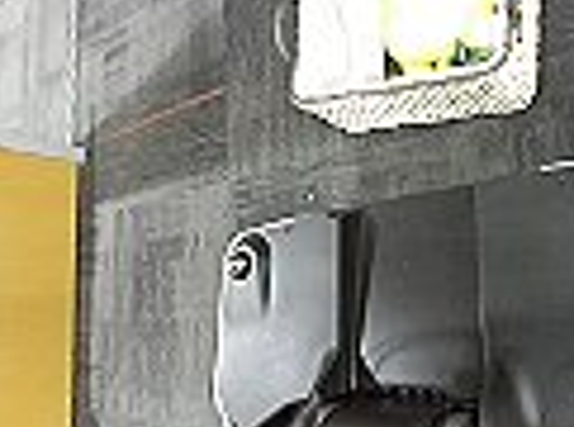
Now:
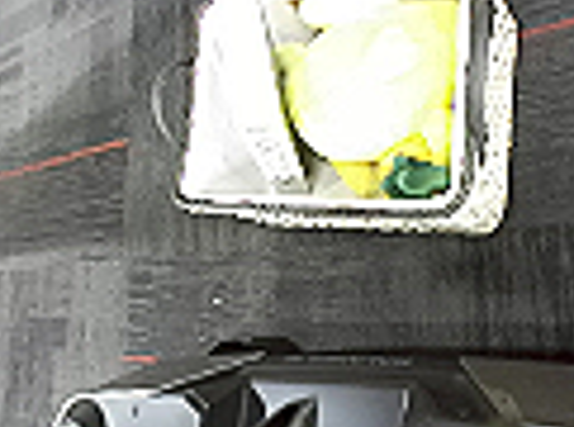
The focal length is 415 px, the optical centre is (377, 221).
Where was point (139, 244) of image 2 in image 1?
[240, 167]
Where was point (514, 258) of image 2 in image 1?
[544, 125]
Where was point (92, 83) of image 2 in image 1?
[191, 48]
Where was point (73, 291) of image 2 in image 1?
[186, 213]
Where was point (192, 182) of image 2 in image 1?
[302, 87]
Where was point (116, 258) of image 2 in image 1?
[221, 182]
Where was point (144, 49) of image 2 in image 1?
[237, 14]
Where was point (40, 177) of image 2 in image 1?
[150, 130]
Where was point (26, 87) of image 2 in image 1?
[131, 61]
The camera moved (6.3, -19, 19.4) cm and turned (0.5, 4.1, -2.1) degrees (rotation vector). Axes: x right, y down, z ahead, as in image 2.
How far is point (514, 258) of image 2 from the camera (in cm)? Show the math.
Same point in image 1: (544, 125)
Lens distortion: small
Without the rotation = (544, 125) rotated by (-0.5, -4.1, 2.1) degrees = (513, 137)
Parallax in y = 137 - 258 = -121 px
Pixels from centre = 137 - 221 = -84 px
Depth = (focal length × move down - pixels from centre × move ahead) / parallax = (415 × (-19) - (-84) × 19.4) / (-121) = (-7885 - (-1629.6)) / (-121) = -6255.4 / (-121) = 51.7 cm
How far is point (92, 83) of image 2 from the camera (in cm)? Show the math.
Same point in image 1: (191, 48)
Lens distortion: small
Without the rotation = (191, 48) rotated by (-0.5, -4.1, 2.1) degrees = (162, 39)
Parallax in x = 162 - 92 = 70 px
Pixels from centre = 162 - 377 = -215 px
Depth = (focal length × move right - pixels from centre × move ahead) / parallax = (415 × 6.3 - (-215) × 19.4) / 70 = (2614.5 - (-4171)) / 70 = 6785.5 / 70 = 96.9 cm
